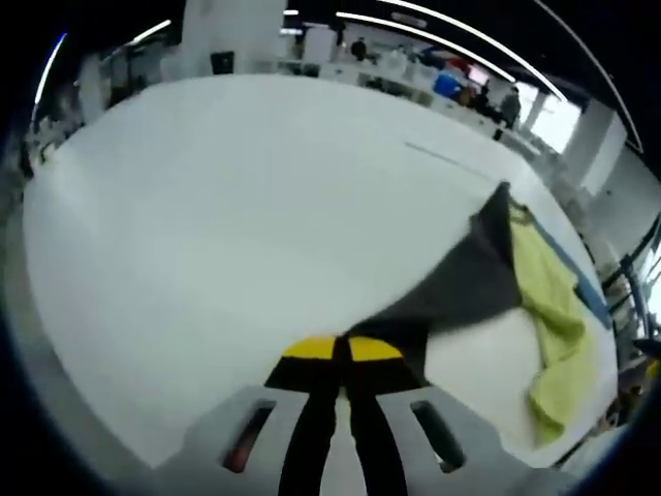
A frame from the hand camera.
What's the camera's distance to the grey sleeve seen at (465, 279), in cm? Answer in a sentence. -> Along the camera's viewing axis, the grey sleeve seen at (465, 279) is 19.4cm out.
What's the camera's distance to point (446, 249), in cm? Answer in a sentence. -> Along the camera's viewing axis, point (446, 249) is 22.6cm out.
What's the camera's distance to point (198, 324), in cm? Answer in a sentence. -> Along the camera's viewing axis, point (198, 324) is 12.8cm out.
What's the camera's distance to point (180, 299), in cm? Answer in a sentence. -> Along the camera's viewing axis, point (180, 299) is 13.6cm out.
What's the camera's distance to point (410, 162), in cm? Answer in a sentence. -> Along the camera's viewing axis, point (410, 162) is 35.0cm out.
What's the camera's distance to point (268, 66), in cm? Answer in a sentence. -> Along the camera's viewing axis, point (268, 66) is 180.6cm out.
